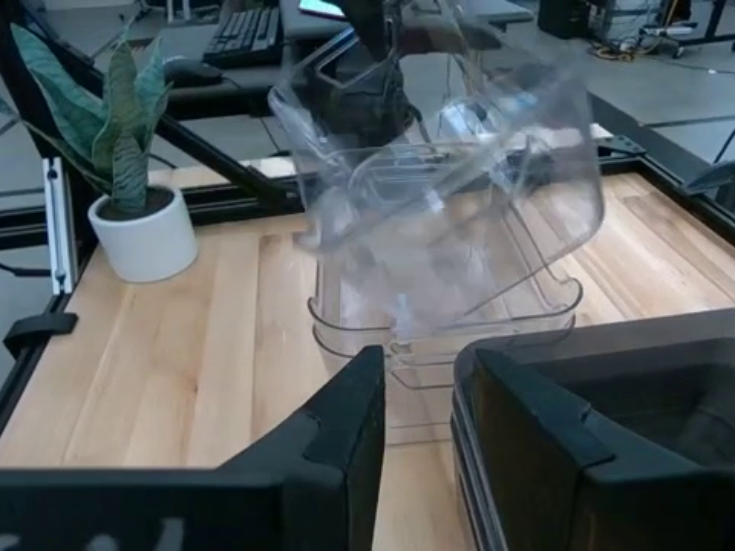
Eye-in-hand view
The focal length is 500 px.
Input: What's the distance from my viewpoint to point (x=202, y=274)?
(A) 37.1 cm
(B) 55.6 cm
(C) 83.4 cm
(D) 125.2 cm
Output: B
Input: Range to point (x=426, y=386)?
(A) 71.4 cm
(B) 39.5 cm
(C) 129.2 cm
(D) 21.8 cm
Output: B
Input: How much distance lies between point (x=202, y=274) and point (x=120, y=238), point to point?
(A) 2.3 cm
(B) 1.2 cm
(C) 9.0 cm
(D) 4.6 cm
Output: C
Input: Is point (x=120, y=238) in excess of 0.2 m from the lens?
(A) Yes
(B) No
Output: A
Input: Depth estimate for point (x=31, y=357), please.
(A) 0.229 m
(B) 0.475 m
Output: B
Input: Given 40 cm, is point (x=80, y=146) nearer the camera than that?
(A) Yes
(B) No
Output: B
